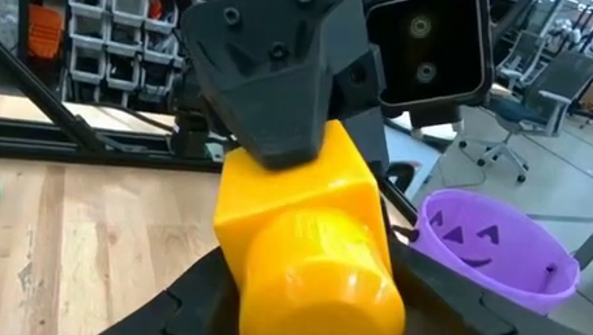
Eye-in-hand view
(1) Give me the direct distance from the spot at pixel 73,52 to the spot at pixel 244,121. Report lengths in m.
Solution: Close to 2.243 m.
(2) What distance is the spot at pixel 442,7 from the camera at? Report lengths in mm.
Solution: 176 mm.
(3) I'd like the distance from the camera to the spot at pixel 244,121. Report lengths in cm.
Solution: Roughly 10.6 cm.
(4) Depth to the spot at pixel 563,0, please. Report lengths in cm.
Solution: Maybe 532.6 cm.
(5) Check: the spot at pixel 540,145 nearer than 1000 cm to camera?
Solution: yes
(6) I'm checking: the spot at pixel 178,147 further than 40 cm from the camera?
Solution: yes
